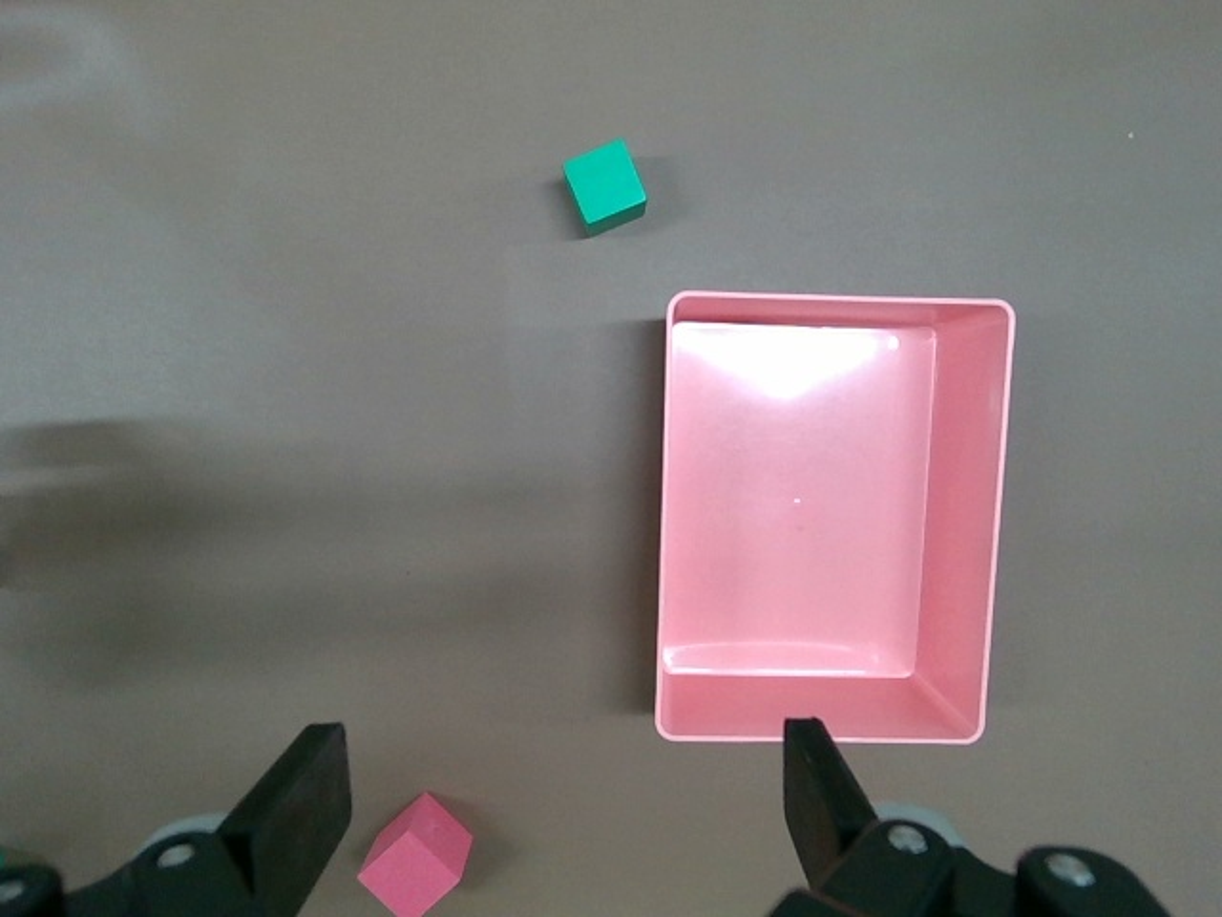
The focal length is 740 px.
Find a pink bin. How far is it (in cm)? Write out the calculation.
Position in the image: (833, 459)
Endpoints: (663, 515), (997, 525)
Size in pixels = sqrt((997 - 663)^2 + (525 - 515)^2) = 334 px
Real size ≈ 25.5 cm
Distance from the camera = focal length * real size / size in pixels = 740 * 25.5 / 334 = 56.5 cm
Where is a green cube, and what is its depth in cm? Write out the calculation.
Position in the image: (604, 182)
Endpoints: (592, 151), (620, 224)
Size in pixels = sqrt((620 - 592)^2 + (224 - 151)^2) = 78 px
Real size ≈ 5.7 cm
Distance from the camera = focal length * real size / size in pixels = 740 * 5.7 / 78 = 54.1 cm
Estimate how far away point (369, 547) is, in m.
0.63
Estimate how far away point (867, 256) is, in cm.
60.1
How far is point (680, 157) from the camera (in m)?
0.59
